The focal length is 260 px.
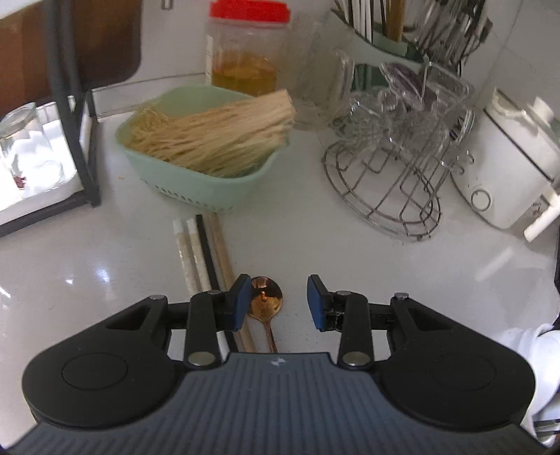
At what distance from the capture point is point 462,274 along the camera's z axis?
0.820ft

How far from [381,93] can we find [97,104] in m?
0.36

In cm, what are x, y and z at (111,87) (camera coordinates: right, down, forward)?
(-23.0, -18.3, 27.2)

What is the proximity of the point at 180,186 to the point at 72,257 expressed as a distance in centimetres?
11.6

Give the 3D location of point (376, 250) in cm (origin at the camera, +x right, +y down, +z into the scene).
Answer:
(9.6, 2.9, 24.5)

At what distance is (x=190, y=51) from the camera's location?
286 millimetres

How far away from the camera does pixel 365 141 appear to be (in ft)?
0.85

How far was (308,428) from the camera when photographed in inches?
1.51

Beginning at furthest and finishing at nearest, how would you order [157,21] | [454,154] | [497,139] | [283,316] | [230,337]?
[454,154] > [497,139] > [157,21] > [283,316] > [230,337]

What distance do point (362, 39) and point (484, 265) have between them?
13.44 inches

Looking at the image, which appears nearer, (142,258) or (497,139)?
(142,258)

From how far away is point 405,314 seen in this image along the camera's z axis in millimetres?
81

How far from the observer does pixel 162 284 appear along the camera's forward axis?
0.592ft

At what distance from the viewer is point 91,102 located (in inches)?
9.74

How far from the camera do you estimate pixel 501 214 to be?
307 millimetres

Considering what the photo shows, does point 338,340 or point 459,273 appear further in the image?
point 459,273

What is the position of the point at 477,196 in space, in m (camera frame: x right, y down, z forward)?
(0.302, -0.036, 0.313)

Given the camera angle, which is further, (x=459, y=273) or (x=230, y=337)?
(x=459, y=273)

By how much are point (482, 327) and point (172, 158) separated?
359mm

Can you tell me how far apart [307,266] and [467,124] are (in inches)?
12.85

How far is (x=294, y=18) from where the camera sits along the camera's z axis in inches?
10.66

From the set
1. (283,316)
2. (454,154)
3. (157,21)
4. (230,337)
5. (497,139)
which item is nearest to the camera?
(230,337)

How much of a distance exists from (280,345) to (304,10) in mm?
404
